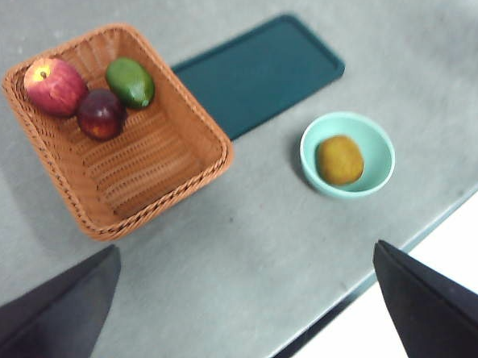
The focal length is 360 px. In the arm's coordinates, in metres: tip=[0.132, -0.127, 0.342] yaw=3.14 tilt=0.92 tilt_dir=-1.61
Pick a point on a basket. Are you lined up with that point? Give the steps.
Basket: at (116, 184)
Spot straight below the gripper: (237, 353)
Error right in the image ~ -0.160 m
Error up in the image ~ 0.194 m
Image right, in the arm's axes = (cos(yaw), sin(yaw)) = (cos(3.14), sin(3.14)) = (-1.000, 0.002)
Image up, in the arm's axes = (-sin(yaw), cos(yaw)) = (-0.002, -1.000)
Move = error right * image right + error up * image up = -0.160 * (-1.000, 0.002) + 0.194 * (-0.002, -1.000) = (0.160, -0.194) m
Goal = tip + move = (0.132, -0.127) + (0.160, -0.194) = (0.292, -0.321) m
Length of the move = sqrt(0.160**2 + (-0.194)**2) = 0.251 m
Lined up (within 0.02 m)? 0.251 >= 0.02, so no
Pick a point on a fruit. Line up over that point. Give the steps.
Fruit: at (55, 87)
Spot straight below the gripper: (237, 353)
Error right in the image ~ -0.235 m
Error up in the image ~ 0.293 m
Image right, in the arm's axes = (cos(yaw), sin(yaw)) = (cos(3.14), sin(3.14)) = (-1.000, 0.002)
Image up, in the arm's axes = (-sin(yaw), cos(yaw)) = (-0.002, -1.000)
Move = error right * image right + error up * image up = -0.235 * (-1.000, 0.002) + 0.293 * (-0.002, -1.000) = (0.234, -0.293) m
Goal = tip + move = (0.132, -0.127) + (0.234, -0.293) = (0.366, -0.420) m
Length of the move = sqrt(0.234**2 + (-0.293)**2) = 0.375 m
Lined up to begin with (within 0.02 m)? 0.375 >= 0.02, so no
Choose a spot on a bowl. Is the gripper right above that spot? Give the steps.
Bowl: at (372, 139)
Spot straight below the gripper: (237, 353)
Error right in the image ~ 0.182 m
Error up in the image ~ 0.257 m
Image right, in the arm's axes = (cos(yaw), sin(yaw)) = (cos(3.14), sin(3.14)) = (-1.000, 0.002)
Image up, in the arm's axes = (-sin(yaw), cos(yaw)) = (-0.002, -1.000)
Move = error right * image right + error up * image up = 0.182 * (-1.000, 0.002) + 0.257 * (-0.002, -1.000) = (-0.183, -0.257) m
Goal = tip + move = (0.132, -0.127) + (-0.183, -0.257) = (-0.051, -0.384) m
Length of the move = sqrt((-0.183)**2 + (-0.257)**2) = 0.315 m
Lined up (within 0.02 m)? 0.315 >= 0.02, so no
